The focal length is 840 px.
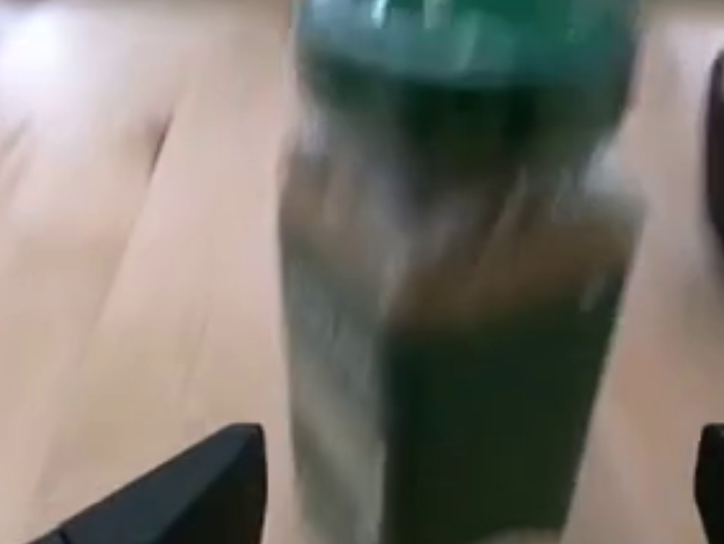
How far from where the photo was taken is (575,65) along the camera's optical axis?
0.094m

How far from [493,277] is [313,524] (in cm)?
8.4

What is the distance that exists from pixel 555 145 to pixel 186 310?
5.87 inches

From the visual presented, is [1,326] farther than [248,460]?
Yes

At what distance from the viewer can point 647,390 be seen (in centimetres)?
20.0

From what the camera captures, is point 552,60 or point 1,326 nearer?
point 552,60

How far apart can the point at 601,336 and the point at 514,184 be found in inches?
1.28

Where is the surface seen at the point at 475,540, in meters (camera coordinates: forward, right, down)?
(0.130, 0.018, 0.043)

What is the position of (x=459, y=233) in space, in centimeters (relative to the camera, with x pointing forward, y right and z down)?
(10.0, 1.2, -0.5)

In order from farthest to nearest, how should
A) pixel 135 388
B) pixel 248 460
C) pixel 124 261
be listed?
pixel 124 261
pixel 135 388
pixel 248 460

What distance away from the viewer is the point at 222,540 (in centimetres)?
8.5

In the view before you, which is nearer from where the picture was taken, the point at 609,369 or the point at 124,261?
the point at 609,369

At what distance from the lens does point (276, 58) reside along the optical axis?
1.224 feet

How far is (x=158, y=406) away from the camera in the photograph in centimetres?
19.6

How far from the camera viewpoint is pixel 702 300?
0.230m

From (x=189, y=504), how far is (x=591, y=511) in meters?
0.116

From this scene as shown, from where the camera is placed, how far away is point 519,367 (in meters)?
0.110

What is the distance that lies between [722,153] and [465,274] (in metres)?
0.137

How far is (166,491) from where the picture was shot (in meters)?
0.082

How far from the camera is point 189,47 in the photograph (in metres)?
0.380

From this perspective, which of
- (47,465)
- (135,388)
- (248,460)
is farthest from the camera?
(135,388)

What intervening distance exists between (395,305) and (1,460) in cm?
12.0

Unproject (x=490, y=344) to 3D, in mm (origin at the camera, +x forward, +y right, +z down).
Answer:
(107, 17, 9)
